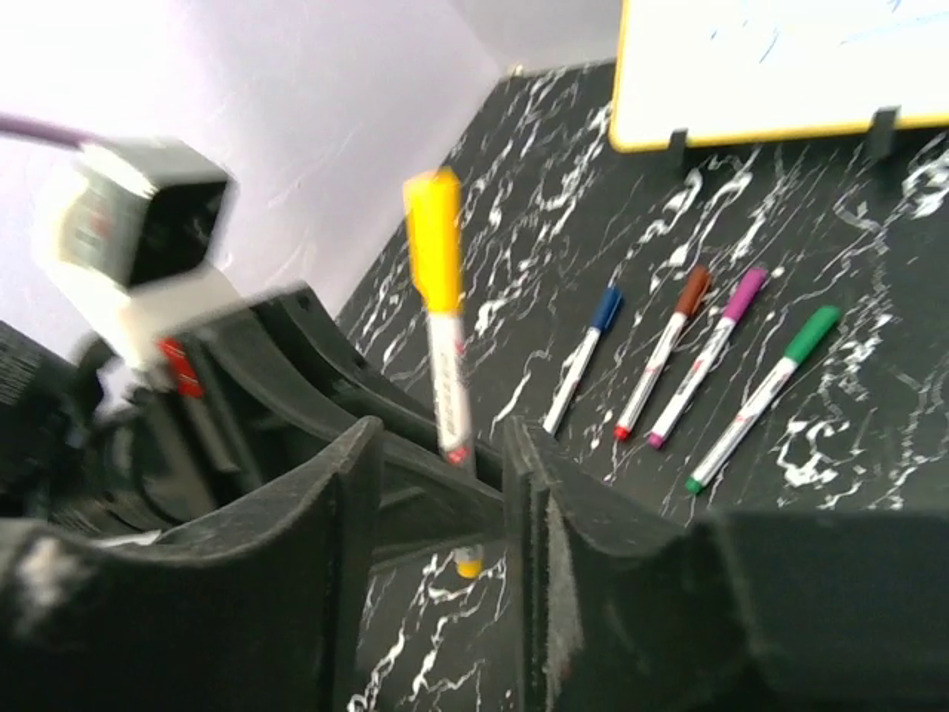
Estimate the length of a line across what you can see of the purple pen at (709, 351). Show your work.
Real size ~ 14.5 cm
Endpoints: (651, 445), (761, 267)
Size in the image = sqrt((761 - 651)**2 + (445 - 267)**2) = 209 px
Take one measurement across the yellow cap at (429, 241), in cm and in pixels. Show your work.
Real size ~ 1.5 cm
Endpoints: (409, 241), (460, 241)
Size in the image = 460 - 409 = 51 px
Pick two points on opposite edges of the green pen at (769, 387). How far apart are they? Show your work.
Real size ~ 14.2 cm
Endpoints: (688, 490), (833, 308)
Size in the image = sqrt((833 - 688)**2 + (490 - 308)**2) = 233 px
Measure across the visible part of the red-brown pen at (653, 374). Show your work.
Real size ~ 14.2 cm
Endpoints: (621, 440), (705, 268)
Size in the image = sqrt((705 - 621)**2 + (440 - 268)**2) = 191 px
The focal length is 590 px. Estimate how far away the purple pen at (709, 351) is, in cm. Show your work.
Distance = focal length * real size / size in the image = 590 * 14.5 / 209 = 40.9 cm
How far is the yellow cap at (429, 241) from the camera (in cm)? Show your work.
Distance = focal length * real size / size in the image = 590 * 1.5 / 51 = 17.4 cm
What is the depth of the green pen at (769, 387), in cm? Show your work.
Distance = focal length * real size / size in the image = 590 * 14.2 / 233 = 36.0 cm
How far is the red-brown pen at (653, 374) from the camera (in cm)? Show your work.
Distance = focal length * real size / size in the image = 590 * 14.2 / 191 = 43.9 cm
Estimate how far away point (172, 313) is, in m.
0.20
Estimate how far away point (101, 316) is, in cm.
18.2
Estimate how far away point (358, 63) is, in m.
0.72
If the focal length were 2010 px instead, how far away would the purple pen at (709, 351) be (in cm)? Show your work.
Distance = focal length * real size / size in the image = 2010 * 14.5 / 209 = 139.4 cm
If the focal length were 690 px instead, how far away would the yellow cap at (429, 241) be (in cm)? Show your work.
Distance = focal length * real size / size in the image = 690 * 1.5 / 51 = 20.3 cm
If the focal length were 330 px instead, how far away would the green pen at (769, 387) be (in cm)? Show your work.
Distance = focal length * real size / size in the image = 330 * 14.2 / 233 = 20.1 cm
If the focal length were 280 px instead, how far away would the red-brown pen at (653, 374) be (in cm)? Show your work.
Distance = focal length * real size / size in the image = 280 * 14.2 / 191 = 20.8 cm
